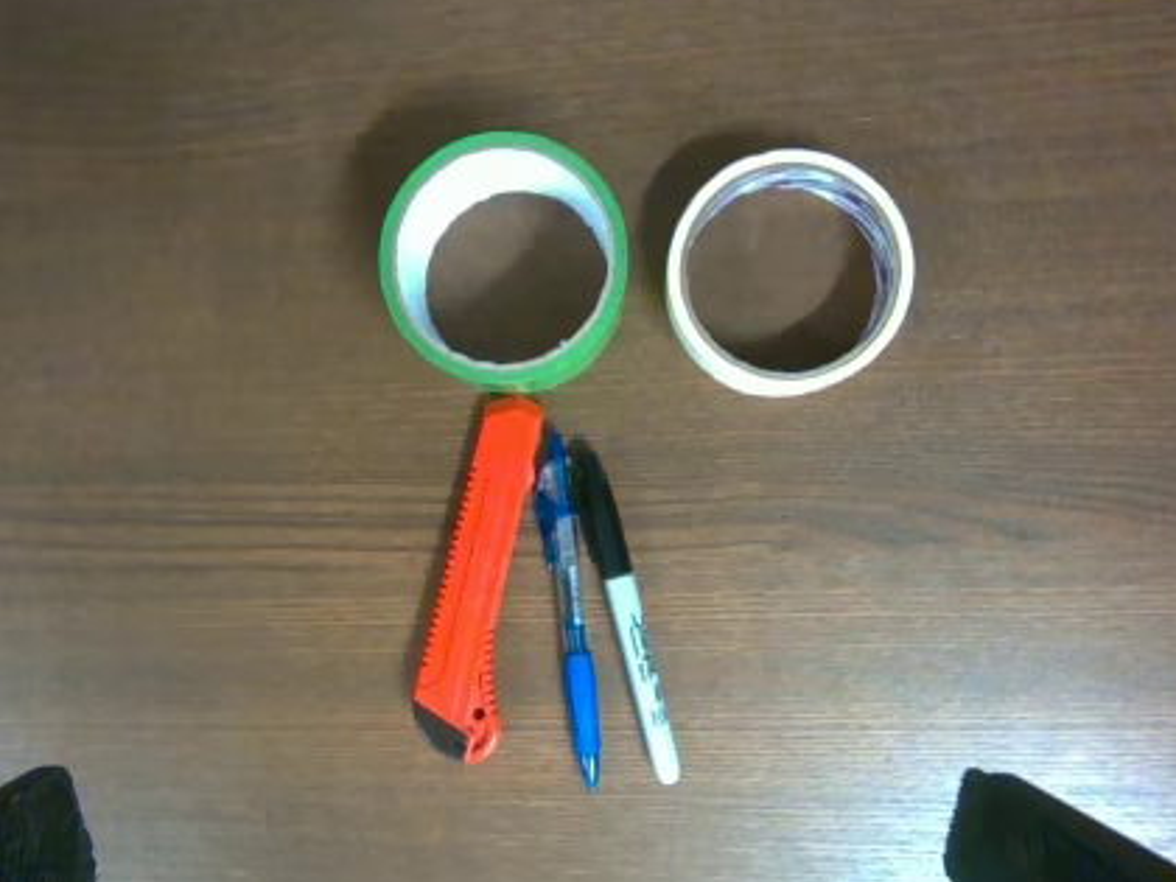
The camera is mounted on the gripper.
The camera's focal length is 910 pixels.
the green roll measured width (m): 0.089
